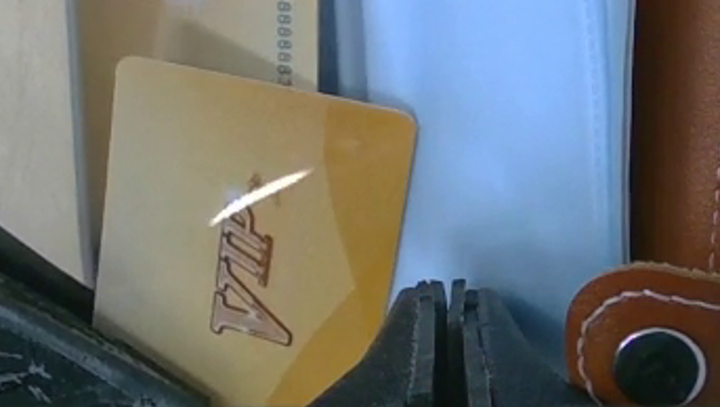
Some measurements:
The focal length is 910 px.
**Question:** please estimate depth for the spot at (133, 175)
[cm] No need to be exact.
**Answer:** Around 18 centimeters.

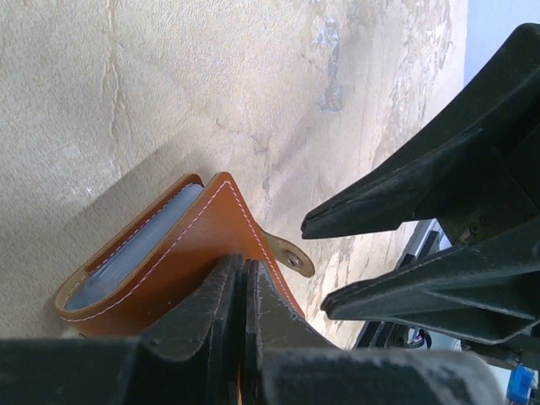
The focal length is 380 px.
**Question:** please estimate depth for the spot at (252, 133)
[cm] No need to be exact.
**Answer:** Around 19 centimeters.

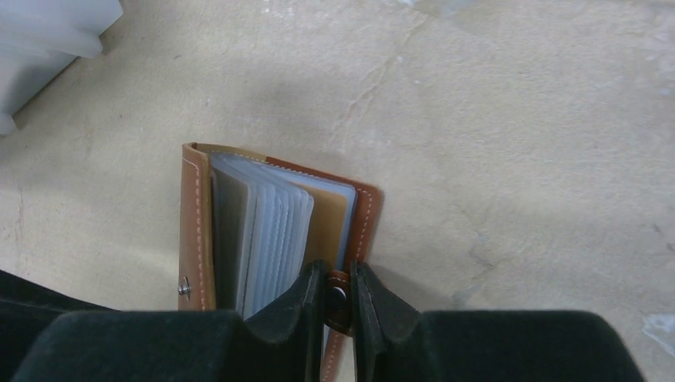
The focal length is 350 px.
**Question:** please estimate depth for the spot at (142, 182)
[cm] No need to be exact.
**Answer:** Around 19 centimeters.

